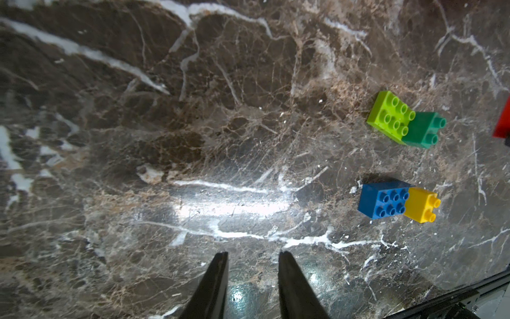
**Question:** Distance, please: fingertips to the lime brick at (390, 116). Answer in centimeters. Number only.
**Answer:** 18.6

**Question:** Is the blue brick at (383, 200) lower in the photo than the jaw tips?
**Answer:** no

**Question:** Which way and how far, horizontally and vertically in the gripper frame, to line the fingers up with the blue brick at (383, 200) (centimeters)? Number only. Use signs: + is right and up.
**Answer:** (+13.8, -3.2)

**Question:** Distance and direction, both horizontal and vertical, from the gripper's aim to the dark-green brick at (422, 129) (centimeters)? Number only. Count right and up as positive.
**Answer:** (+17.2, +3.2)

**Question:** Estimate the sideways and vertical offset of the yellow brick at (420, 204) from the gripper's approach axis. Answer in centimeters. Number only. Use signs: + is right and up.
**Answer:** (+18.3, -4.0)

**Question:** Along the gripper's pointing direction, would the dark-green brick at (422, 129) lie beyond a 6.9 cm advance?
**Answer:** yes

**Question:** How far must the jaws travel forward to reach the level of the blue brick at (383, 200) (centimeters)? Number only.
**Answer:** 8.7

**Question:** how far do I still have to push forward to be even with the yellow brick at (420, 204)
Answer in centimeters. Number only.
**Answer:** 9.0

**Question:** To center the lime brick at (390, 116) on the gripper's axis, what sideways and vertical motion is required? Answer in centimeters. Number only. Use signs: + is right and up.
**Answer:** (+13.9, +4.4)

